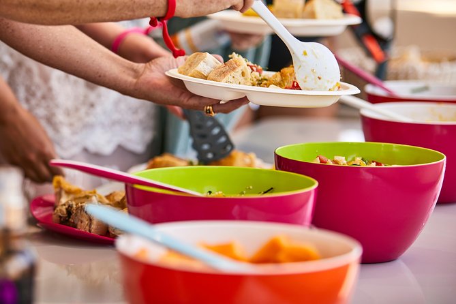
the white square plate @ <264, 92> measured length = 1 foot
